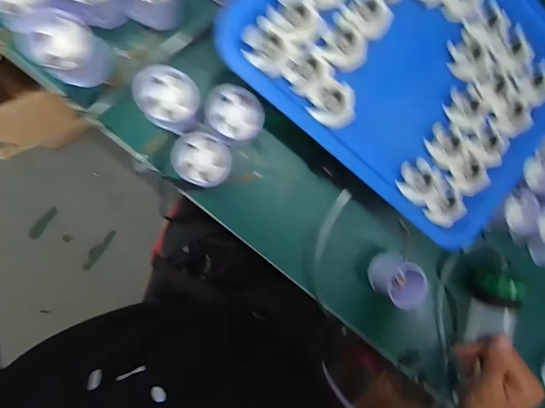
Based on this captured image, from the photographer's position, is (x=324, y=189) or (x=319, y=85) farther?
(x=324, y=189)

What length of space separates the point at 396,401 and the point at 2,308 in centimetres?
107.7

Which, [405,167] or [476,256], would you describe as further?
[476,256]

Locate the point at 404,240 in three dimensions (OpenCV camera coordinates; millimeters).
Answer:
(180, 50, 447)

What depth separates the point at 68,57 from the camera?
33.8 centimetres

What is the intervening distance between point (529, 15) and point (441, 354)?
43.8 centimetres

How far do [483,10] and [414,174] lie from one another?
0.598ft

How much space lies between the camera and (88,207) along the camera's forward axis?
43.05 inches

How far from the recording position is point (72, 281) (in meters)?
1.074

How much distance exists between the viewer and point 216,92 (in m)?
0.355

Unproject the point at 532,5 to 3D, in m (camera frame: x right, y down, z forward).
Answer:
(0.275, -0.209, 0.343)

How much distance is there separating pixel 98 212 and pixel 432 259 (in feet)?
3.257

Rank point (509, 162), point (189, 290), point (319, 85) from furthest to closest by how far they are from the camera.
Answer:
point (189, 290), point (509, 162), point (319, 85)

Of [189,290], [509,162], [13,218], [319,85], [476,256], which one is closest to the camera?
[319,85]

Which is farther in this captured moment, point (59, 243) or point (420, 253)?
point (59, 243)

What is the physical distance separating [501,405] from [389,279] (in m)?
0.162

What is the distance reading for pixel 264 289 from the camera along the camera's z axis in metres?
0.543

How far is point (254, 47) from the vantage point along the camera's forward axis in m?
0.319

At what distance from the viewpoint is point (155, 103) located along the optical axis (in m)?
0.346

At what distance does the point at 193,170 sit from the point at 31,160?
919 mm

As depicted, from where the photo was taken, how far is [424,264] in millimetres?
464

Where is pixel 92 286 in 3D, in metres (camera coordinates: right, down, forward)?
(-0.547, 0.255, 1.082)

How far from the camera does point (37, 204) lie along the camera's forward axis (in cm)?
106.0
